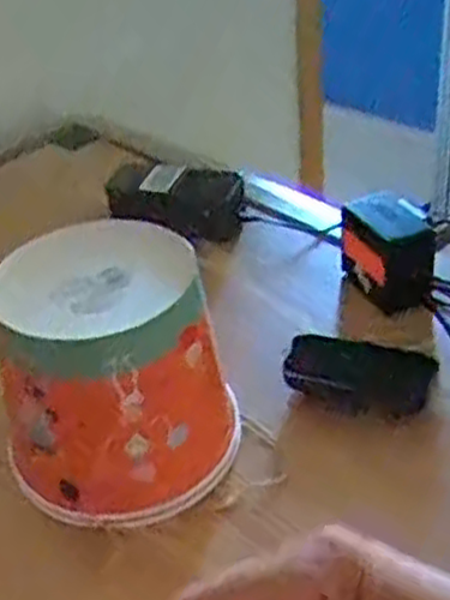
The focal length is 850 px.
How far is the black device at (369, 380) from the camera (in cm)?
62.6
